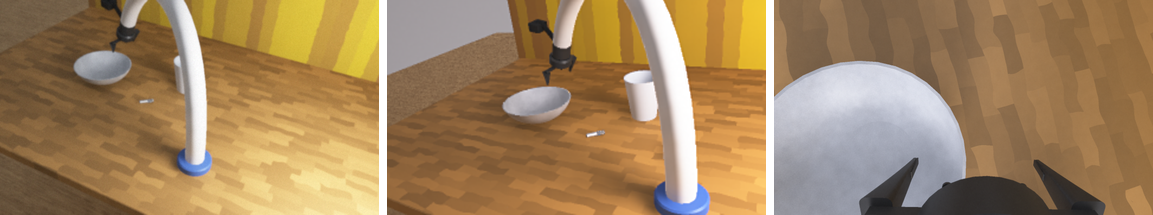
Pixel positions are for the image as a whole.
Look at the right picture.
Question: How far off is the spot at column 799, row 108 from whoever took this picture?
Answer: 0.172 meters

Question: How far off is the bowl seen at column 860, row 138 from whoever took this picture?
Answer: 0.203 meters

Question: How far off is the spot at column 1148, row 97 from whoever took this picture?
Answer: 0.249 meters

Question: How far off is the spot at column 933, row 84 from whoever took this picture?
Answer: 0.221 meters

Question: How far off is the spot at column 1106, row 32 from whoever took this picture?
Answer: 0.254 meters

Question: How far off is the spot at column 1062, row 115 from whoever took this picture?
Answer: 0.234 meters

